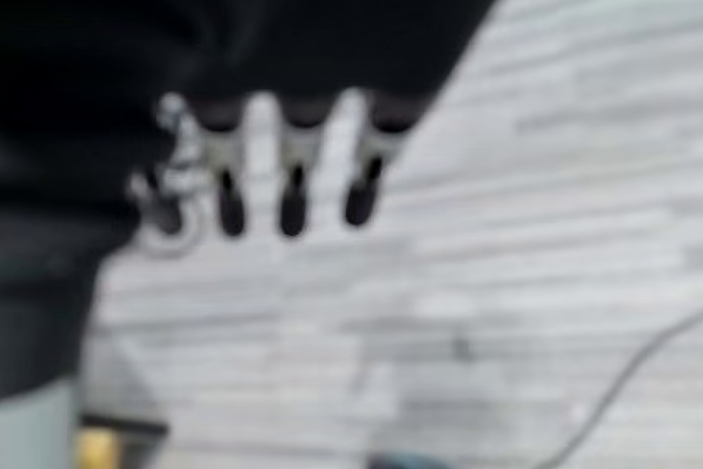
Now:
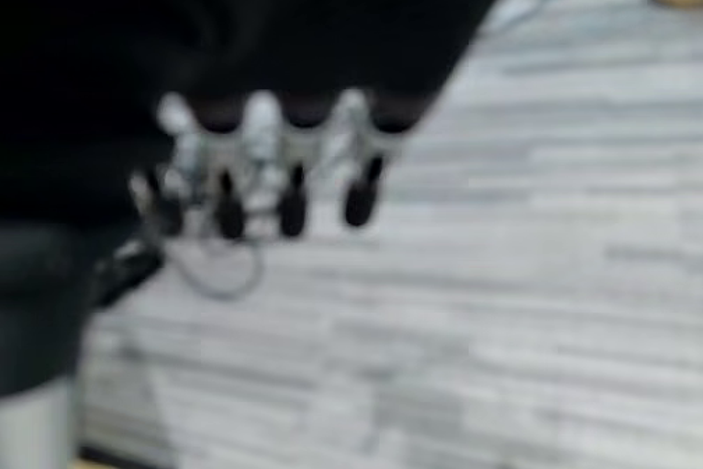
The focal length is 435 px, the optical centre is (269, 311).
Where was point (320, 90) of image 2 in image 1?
on the gripper
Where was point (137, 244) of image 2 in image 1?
hidden
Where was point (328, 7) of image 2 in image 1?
on the gripper
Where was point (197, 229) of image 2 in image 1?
hidden
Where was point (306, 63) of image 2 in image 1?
on the gripper
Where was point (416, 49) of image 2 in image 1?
on the gripper
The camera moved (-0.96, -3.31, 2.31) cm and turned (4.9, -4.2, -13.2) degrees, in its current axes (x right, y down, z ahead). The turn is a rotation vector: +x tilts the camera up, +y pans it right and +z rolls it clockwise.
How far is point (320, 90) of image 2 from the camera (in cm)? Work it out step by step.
Match in image 1: it moves with the camera, so can't triangulate
Depth by eye ≈ 6.7 cm
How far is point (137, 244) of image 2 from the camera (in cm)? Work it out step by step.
Match in image 1: hidden, so can't triangulate
Depth by eye ≈ 69.1 cm
